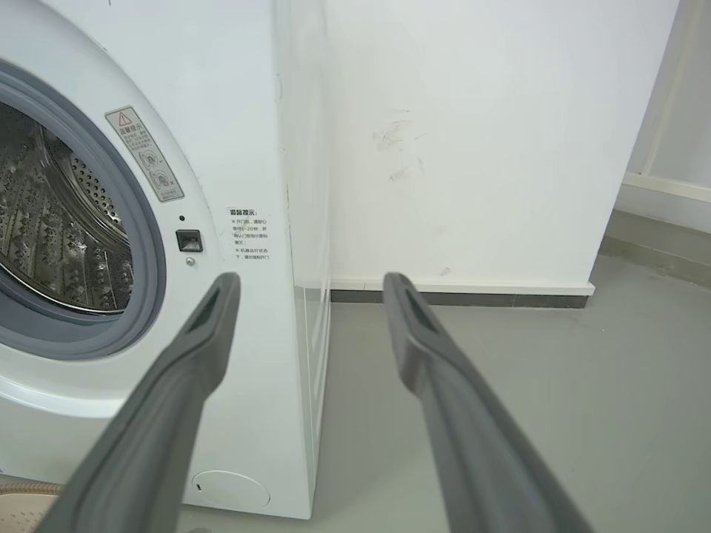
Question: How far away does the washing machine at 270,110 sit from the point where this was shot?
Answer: approx. 25.5 centimetres

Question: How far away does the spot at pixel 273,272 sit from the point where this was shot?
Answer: approx. 32.1 centimetres

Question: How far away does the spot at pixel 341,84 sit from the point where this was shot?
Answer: approx. 80.8 centimetres

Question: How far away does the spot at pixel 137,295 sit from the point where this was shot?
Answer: approx. 35.5 centimetres

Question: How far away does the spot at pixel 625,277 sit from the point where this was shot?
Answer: approx. 121.8 centimetres

